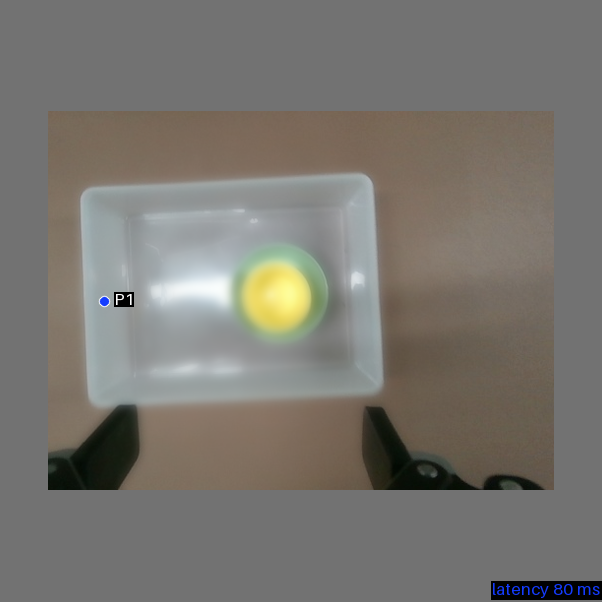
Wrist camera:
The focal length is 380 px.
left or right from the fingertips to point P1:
Left.
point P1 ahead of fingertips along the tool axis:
11.1 inches.
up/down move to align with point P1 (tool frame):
Up 0.7 inches.
